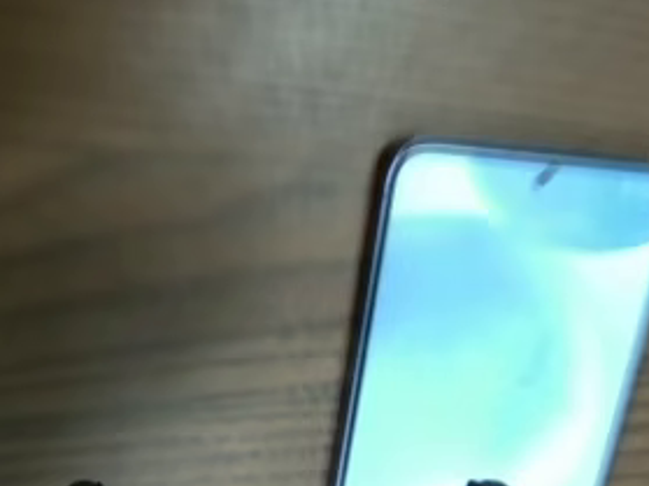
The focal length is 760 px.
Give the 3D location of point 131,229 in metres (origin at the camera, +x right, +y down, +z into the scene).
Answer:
(-0.045, -0.003, 0.174)

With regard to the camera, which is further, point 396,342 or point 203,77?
point 396,342

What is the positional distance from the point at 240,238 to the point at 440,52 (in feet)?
0.209

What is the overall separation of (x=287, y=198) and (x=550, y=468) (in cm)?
10.5

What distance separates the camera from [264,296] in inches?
7.32

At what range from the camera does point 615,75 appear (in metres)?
0.189

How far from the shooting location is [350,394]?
7.81 inches

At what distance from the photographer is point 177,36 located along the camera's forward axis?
16.5cm

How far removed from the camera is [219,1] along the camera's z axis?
16.5 centimetres

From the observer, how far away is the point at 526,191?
18.4 cm

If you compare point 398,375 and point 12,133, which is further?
point 398,375

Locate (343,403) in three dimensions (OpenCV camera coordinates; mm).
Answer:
(5, 42, 199)

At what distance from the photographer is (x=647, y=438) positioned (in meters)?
0.223

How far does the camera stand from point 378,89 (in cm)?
17.8

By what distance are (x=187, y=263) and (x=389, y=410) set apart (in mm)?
64

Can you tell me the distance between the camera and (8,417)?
181 millimetres

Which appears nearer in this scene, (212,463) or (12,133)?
(12,133)

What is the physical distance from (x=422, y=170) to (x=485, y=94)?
0.98 inches

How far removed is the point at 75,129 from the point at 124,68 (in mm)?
17

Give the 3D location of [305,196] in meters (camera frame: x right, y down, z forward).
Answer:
(-0.005, -0.011, 0.181)

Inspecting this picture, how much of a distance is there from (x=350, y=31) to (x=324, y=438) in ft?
0.340
